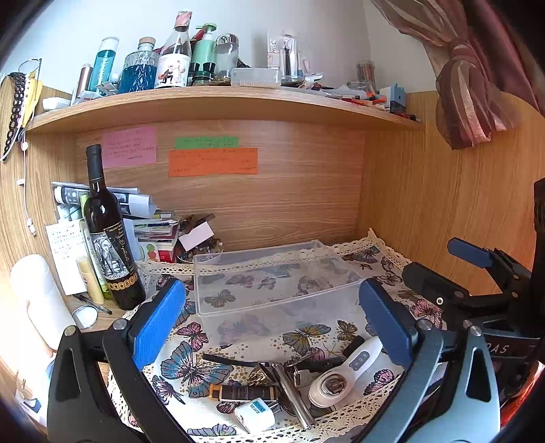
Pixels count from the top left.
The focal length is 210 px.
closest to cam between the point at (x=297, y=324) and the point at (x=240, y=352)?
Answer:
point at (x=240, y=352)
